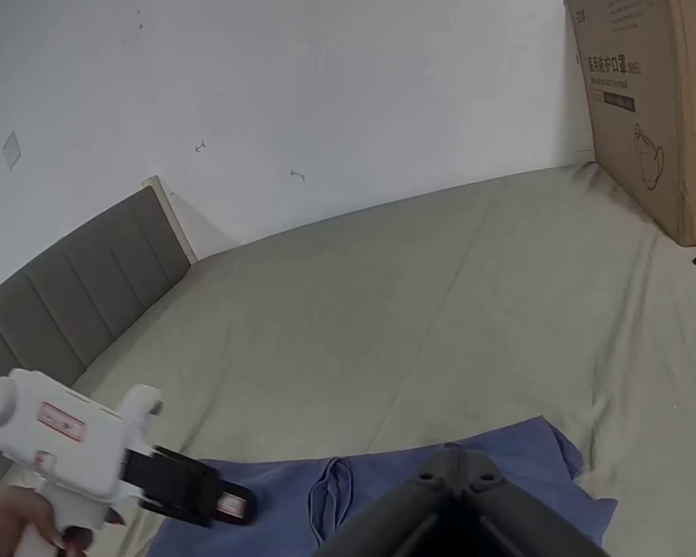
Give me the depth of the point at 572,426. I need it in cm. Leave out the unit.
29.7
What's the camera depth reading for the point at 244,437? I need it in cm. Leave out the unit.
47.8
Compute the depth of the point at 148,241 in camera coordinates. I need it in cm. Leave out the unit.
134.1
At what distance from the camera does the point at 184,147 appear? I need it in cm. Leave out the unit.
133.9
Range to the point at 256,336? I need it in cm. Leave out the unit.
71.5
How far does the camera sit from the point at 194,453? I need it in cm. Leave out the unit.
48.7
